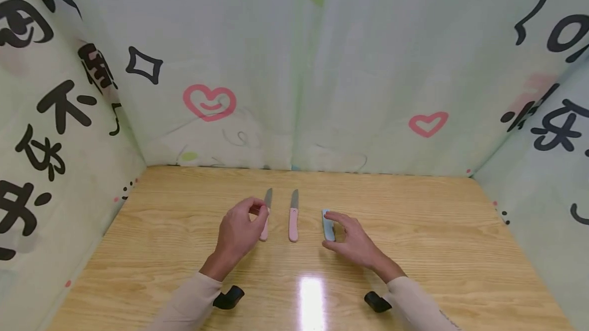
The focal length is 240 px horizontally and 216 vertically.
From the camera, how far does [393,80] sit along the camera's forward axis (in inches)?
21.13

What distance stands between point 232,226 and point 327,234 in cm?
26.7

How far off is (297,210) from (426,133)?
1.294ft

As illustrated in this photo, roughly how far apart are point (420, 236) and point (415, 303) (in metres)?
0.243

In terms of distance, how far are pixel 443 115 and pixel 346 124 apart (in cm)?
22.2

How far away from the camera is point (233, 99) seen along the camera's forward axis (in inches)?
23.08

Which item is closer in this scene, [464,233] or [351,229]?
[351,229]

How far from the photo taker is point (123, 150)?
601 mm

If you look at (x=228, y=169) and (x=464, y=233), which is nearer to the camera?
(x=464, y=233)

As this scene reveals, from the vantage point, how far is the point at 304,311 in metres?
0.485

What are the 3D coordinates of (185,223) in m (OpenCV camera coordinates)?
(-0.275, 0.161, 0.595)

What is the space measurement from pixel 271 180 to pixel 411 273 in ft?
1.381

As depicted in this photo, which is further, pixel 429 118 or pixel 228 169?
pixel 228 169

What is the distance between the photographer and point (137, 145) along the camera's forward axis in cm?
65.7

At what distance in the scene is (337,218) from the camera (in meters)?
0.543

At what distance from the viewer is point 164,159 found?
28.03 inches

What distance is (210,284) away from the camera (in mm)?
362

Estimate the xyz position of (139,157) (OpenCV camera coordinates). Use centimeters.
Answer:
(-44.7, -2.5, 68.2)

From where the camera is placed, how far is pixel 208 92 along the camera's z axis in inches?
22.31

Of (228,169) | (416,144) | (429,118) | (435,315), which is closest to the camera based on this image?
(435,315)

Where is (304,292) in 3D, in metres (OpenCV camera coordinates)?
(0.020, 0.292, 0.502)

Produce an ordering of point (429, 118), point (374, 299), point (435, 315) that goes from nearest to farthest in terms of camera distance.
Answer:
point (435, 315)
point (374, 299)
point (429, 118)

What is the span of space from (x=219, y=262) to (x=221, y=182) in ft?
1.121
